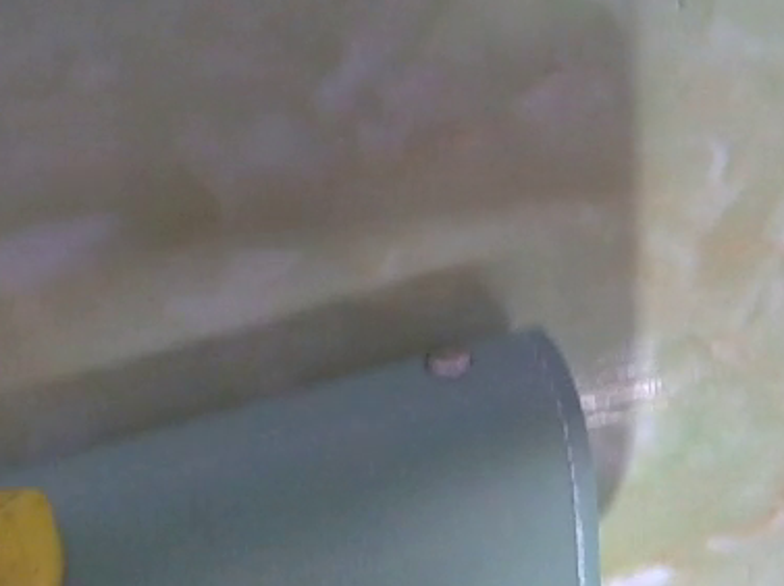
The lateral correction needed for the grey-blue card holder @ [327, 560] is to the left.
